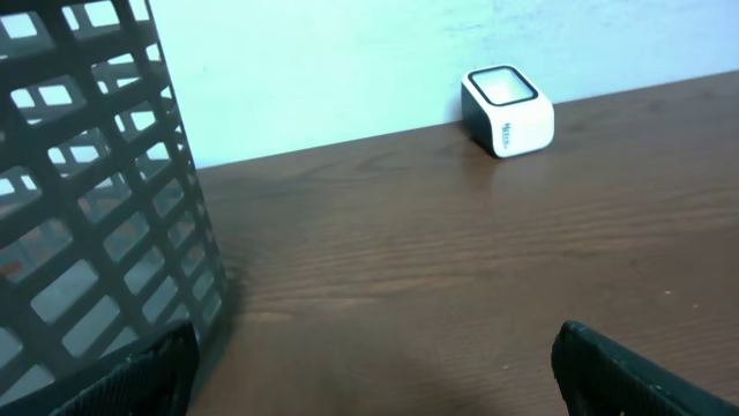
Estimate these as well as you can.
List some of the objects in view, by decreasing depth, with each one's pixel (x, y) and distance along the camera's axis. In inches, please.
- white black cube device: [504, 112]; 18.2 in
- gray plastic basket: [106, 238]; 6.8 in

